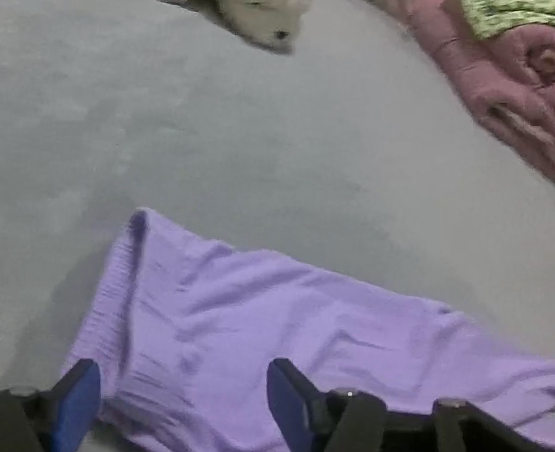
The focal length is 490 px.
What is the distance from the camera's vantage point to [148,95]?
0.358 meters

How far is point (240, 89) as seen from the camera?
0.453 meters

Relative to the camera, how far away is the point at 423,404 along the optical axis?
0.890ft

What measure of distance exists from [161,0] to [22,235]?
1.396 feet

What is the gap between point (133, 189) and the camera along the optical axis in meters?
0.275

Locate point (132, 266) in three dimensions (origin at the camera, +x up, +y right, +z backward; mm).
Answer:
(-18, -66, -217)

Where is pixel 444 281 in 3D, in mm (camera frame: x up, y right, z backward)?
(-45, 146, -409)

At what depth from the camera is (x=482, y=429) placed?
85mm

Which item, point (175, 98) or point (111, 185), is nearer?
point (111, 185)

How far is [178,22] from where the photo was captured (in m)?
0.508

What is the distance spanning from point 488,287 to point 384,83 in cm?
43.3

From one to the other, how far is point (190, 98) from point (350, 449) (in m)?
0.353

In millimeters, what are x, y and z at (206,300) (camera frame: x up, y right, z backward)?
(-35, -33, -226)

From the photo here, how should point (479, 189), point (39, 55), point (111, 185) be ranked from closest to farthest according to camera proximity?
point (111, 185) < point (39, 55) < point (479, 189)

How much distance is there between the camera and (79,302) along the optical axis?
20.4 cm

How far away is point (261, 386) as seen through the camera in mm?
213

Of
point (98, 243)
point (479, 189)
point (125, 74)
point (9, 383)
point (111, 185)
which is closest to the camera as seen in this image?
point (9, 383)

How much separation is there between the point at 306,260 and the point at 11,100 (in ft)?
0.709

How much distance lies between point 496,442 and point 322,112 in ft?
1.555

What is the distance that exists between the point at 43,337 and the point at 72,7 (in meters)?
0.355

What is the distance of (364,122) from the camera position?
1.885 ft

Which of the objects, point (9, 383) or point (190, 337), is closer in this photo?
point (9, 383)

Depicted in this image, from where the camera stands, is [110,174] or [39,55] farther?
[39,55]
